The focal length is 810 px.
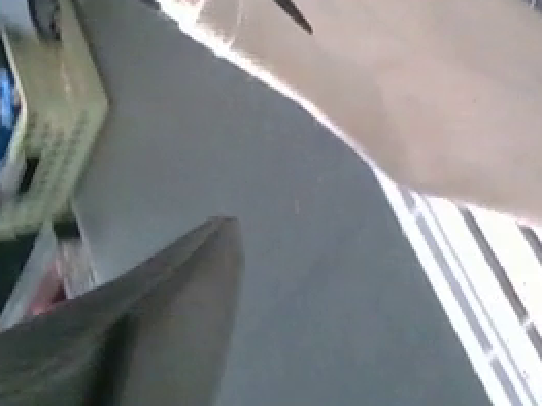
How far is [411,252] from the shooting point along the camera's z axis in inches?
18.42

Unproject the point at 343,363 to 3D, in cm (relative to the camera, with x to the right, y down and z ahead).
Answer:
(4.7, 10.2, 52.7)

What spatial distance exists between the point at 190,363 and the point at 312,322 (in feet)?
1.435

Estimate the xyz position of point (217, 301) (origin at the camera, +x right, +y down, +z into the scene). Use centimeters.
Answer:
(-0.8, 1.6, 13.6)

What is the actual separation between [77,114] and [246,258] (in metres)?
0.268

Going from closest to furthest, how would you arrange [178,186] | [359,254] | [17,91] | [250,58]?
[250,58] < [359,254] < [178,186] < [17,91]

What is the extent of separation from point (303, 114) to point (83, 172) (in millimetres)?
386

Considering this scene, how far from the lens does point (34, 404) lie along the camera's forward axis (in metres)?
0.073

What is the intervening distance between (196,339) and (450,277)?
33.9cm

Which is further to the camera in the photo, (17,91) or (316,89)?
(17,91)

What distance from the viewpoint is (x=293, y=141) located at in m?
0.559

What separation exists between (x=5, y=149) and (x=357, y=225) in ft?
1.389

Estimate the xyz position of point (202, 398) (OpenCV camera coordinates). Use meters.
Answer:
(-0.010, 0.029, 0.129)

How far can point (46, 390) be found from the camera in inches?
3.01

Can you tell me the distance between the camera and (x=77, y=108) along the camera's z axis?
789 millimetres

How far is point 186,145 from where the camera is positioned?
688mm

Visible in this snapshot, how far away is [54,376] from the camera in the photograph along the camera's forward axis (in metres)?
0.081

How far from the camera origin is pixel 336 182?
0.522 m

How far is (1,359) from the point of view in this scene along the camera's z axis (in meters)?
0.087

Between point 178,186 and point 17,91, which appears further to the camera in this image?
point 17,91

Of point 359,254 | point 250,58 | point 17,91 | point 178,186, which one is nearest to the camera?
point 250,58

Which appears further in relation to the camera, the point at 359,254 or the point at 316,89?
the point at 359,254

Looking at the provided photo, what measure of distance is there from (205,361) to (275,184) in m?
0.454
